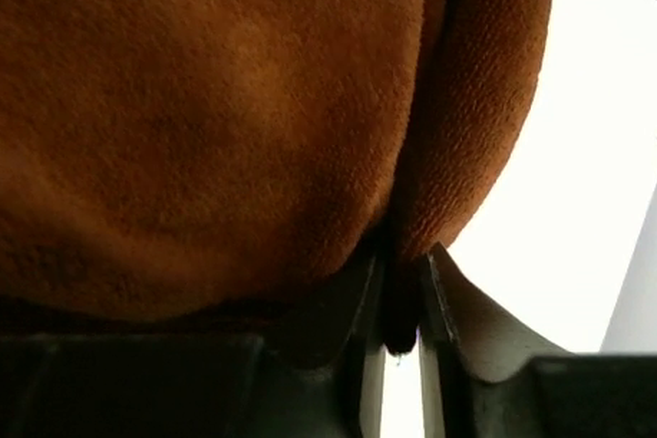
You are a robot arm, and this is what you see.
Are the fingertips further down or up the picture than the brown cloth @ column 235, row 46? In the picture, the fingertips appear further down.
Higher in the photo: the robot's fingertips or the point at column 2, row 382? The robot's fingertips are higher in the photo.
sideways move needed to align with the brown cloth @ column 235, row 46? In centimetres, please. Close to 2.8 centimetres to the left.
